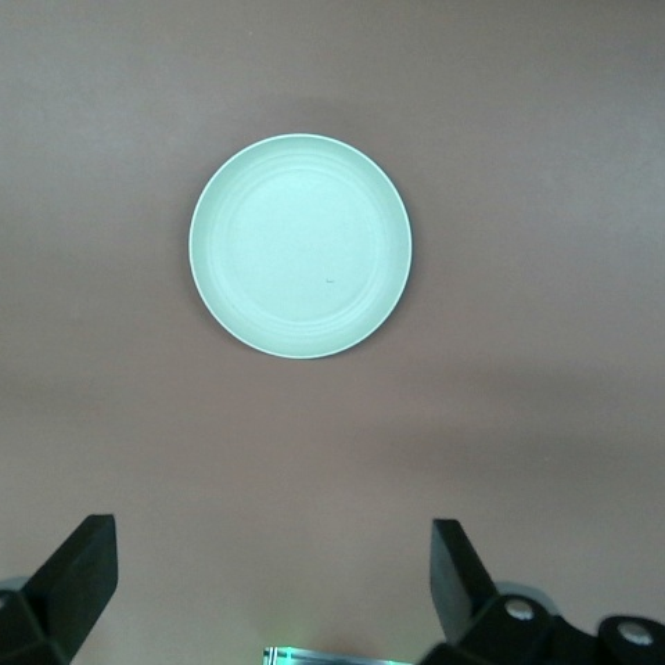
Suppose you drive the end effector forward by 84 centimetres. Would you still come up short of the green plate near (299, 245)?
No
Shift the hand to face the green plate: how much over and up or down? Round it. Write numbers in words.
Right zero centimetres, up eleven centimetres
